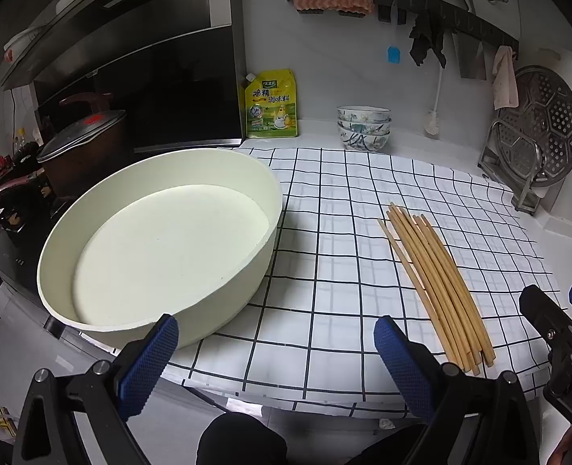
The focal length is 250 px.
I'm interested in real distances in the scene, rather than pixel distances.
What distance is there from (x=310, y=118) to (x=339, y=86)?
0.11 meters

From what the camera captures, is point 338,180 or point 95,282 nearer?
point 95,282

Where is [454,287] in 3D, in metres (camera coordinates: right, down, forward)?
(0.198, 0.060, 0.232)

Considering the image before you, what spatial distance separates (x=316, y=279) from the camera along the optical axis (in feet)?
0.82

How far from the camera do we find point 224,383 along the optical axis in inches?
6.37

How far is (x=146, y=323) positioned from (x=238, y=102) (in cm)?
51.3

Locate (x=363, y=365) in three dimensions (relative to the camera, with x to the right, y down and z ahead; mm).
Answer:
(67, 111, 176)

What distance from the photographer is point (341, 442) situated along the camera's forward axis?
576mm

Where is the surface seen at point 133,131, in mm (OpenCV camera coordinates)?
(-426, -295, 555)

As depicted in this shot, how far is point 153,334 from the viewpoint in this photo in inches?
3.17

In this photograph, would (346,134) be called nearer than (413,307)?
No

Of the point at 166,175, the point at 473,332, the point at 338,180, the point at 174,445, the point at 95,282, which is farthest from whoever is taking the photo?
the point at 174,445

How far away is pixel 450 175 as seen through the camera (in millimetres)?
412

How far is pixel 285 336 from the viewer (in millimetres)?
200

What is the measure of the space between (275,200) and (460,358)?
0.792ft

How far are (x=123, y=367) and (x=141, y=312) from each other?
15.6cm

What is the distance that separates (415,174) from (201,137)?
1.642 feet

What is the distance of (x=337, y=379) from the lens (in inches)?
6.58

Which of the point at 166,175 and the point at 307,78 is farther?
the point at 307,78

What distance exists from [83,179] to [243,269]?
1.106ft

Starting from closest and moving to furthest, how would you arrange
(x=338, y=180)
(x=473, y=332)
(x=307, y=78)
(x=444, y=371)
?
(x=444, y=371), (x=473, y=332), (x=338, y=180), (x=307, y=78)

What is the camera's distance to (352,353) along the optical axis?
186mm

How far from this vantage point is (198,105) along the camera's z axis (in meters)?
0.50
